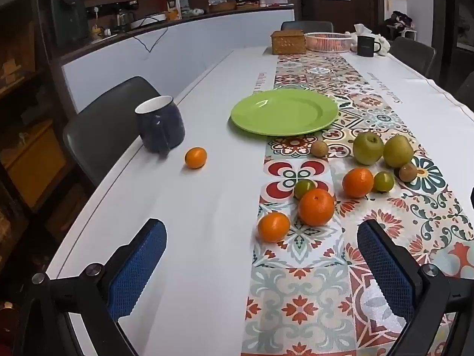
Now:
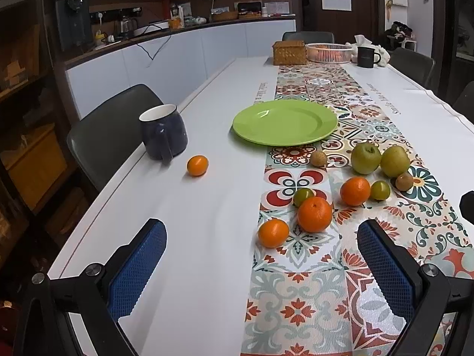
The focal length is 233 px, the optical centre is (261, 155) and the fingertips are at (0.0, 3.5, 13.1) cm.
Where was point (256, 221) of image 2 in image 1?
[256, 215]
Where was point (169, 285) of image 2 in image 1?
[169, 284]
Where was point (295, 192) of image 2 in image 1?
[296, 183]
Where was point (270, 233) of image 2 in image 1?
[270, 227]
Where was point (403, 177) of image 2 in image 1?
[406, 167]
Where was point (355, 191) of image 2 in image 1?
[357, 182]
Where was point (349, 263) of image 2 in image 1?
[353, 258]
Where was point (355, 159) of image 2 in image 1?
[357, 149]
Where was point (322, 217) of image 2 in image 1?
[324, 210]
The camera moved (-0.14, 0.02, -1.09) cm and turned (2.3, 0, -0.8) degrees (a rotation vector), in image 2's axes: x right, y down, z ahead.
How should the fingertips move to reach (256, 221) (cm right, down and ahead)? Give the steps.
Same point in image 1: (256, 215)
Lens distortion: small
Without the rotation = (256, 215) rotated by (-2.3, 0, 0.8) degrees = (255, 225)
Disparity in y = 225 - 221 = 4 px, too small to triangulate
Depth by eye ≈ 28.4 cm
Right of the camera ≈ -0.6 cm
Down from the camera ≈ 8.4 cm
Offset = (right, down, depth) - fingertips = (-0.6, 8.4, 28.4) - (0.0, 3.5, 13.1) = (-0.6, 4.9, 15.3) cm
Would closing now pinch that exact spot? no
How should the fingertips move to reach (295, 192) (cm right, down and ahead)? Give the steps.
Same point in image 1: (296, 183)
Lens distortion: small
Without the rotation = (296, 183) rotated by (-2.3, 0, 0.8) degrees = (296, 193)
Disparity in x = 296 - 295 = 1 px, too small to triangulate
Depth by eye ≈ 29.5 cm
Right of the camera = (x - centre x) × depth / focal length = (295 - 261) × 29.5 / 233 = 4.3 cm
Down from the camera = (y - centre y) × depth / focal length = (192 - 155) × 29.5 / 233 = 4.7 cm
Offset = (right, down, depth) - fingertips = (4.3, 4.7, 29.5) - (0.0, 3.5, 13.1) = (4.3, 1.2, 16.4) cm
Would closing now pinch that exact spot? no
